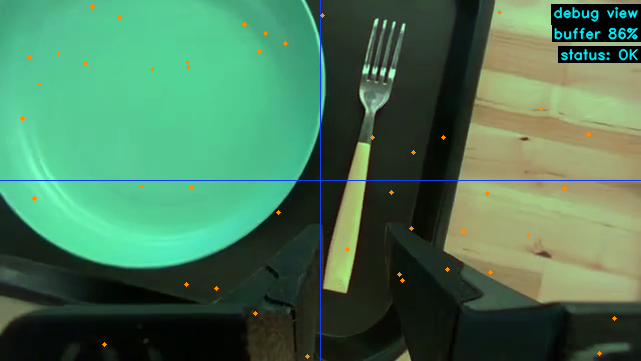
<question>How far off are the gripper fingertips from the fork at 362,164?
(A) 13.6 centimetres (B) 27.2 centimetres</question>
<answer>(A)</answer>
